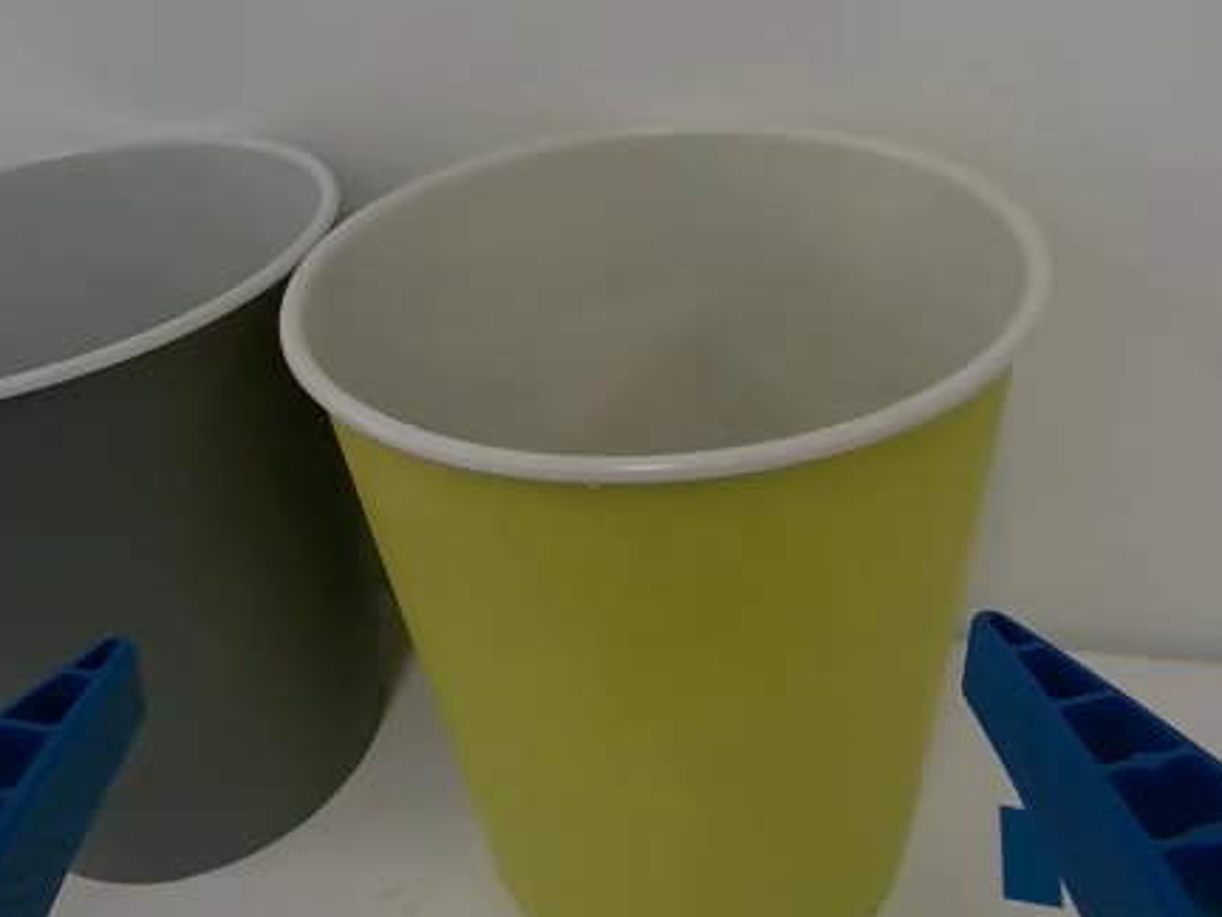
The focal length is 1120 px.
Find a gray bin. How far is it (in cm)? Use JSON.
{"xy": [66, 406], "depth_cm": 30.0}
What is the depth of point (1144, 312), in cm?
39.2
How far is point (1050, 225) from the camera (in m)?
0.39
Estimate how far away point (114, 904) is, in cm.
40.8
